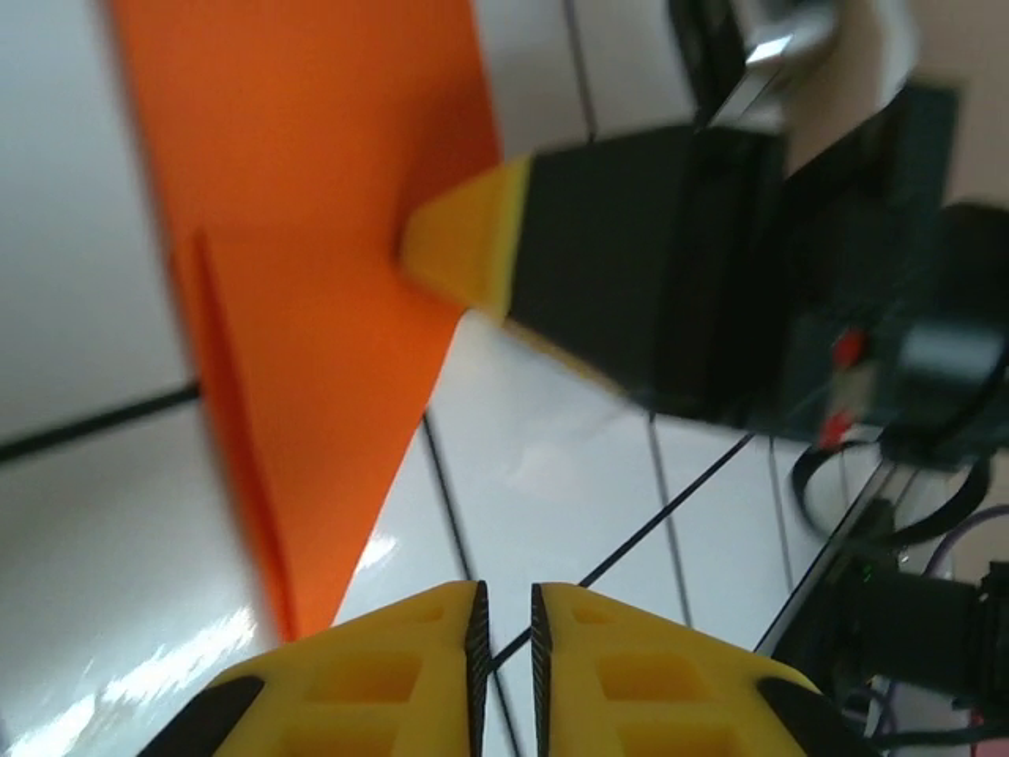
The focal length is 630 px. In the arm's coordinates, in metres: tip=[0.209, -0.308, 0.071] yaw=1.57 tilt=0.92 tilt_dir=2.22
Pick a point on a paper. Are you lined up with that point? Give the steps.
Paper: at (301, 205)
Going straight down, the gripper lands at: (303, 545)
Gap right in the image: about -0.001 m
Gap up in the image: about 0.076 m
Image right, in the arm's axes = (cos(yaw), sin(yaw)) = (cos(1.57), sin(1.57)) = (0.001, 1.000)
Image up, in the arm's axes = (-sin(yaw), cos(yaw)) = (-1.000, 0.001)
Move = gap right * image right + gap up * image up = -0.001 * (0.001, 1.000) + 0.076 * (-1.000, 0.001) = (-0.076, -0.001) m
New position = tip + move = (0.209, -0.308) + (-0.076, -0.001) = (0.133, -0.309) m
Length of the move = sqrt((-0.076)^2 + (-0.001)^2) = 0.076 m
Lined up (within 0.02 m)? 0.076 >= 0.02, so no
